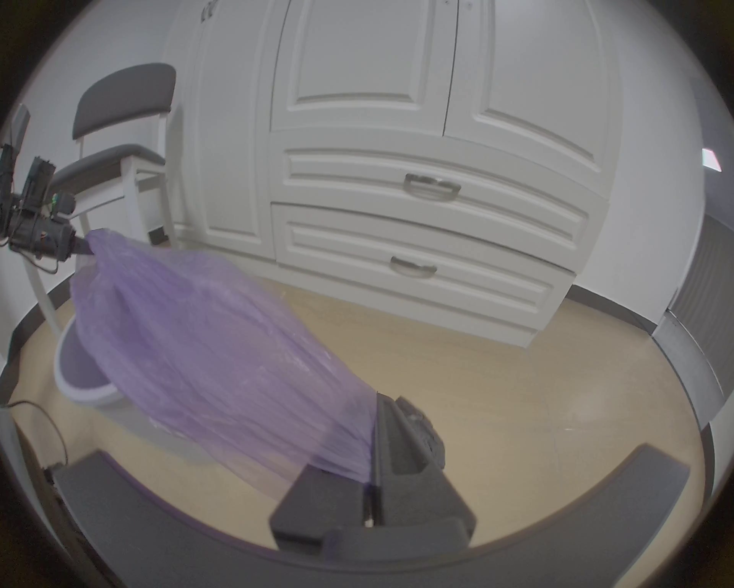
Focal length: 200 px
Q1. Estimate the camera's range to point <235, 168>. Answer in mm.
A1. Approx. 444 millimetres

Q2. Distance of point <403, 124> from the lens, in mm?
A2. Approx. 306 millimetres

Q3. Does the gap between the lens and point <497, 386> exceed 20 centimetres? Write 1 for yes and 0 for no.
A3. 1

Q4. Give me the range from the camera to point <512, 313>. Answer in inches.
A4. Approx. 17.1 inches

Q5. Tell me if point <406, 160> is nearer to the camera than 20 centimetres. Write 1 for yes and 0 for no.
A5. 0

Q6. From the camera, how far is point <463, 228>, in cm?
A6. Approx. 37.1 centimetres

